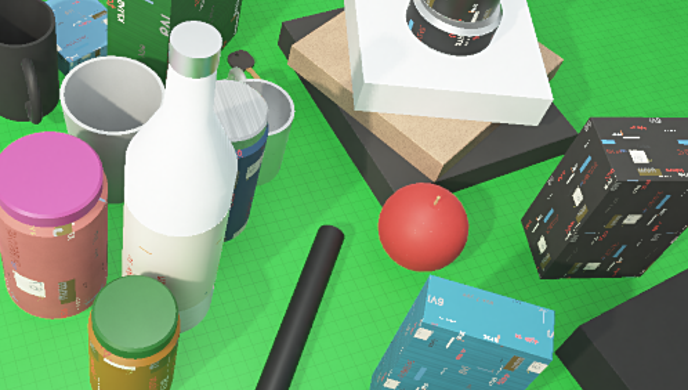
Along the optical axis, what's the offset from the jar at (133, 343) to the mug at (22, 60)? 155 millimetres.
Along the optical axis, what's the offset from point (420, 356) to point (503, 126)? 267 millimetres.
Along the optical axis, what's the offset from the box at (622, 197) to point (546, 141)? 156 millimetres.
Is point (492, 381) or point (456, 143) the nearer one? Point (492, 381).
